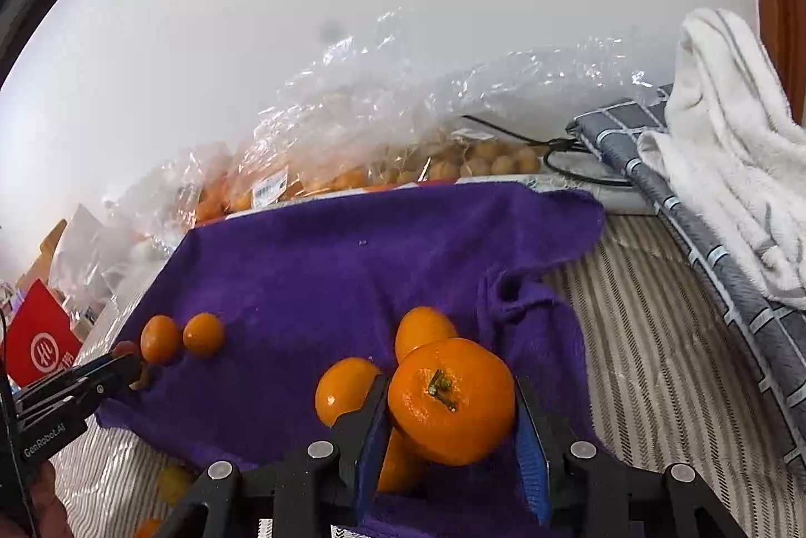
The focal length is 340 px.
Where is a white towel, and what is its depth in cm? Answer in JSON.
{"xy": [730, 165], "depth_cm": 13.9}
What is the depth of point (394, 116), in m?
0.28
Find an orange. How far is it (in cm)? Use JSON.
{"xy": [452, 401], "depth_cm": 9.5}
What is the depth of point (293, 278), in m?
0.24
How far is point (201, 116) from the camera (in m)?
0.34
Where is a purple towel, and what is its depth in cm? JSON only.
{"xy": [307, 286], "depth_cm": 23.4}
